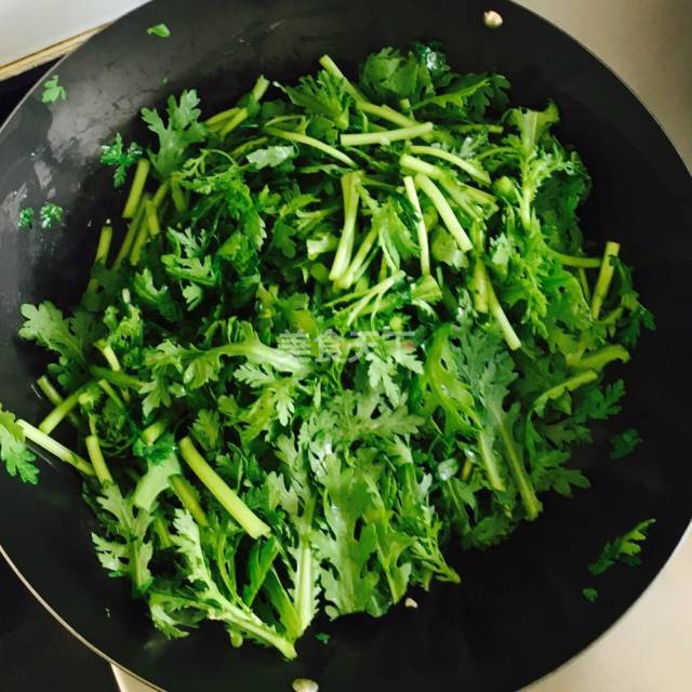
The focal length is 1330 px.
Please give distance of the green leafy vegetable at pixel column 623, row 549 from the pale green stem at pixel column 347, row 226. ~19.1 centimeters
How far from the camera would you say the green leafy vegetable at pixel column 623, row 549 is? ~59.9 centimeters
Give an estimate of the distance between point column 634, row 553 and point column 24, row 190. ~32.7 centimeters
Distance, point column 414, row 62 to point column 681, row 435? ~21.5 centimeters
Range to point column 24, row 190? ~62.4 centimeters
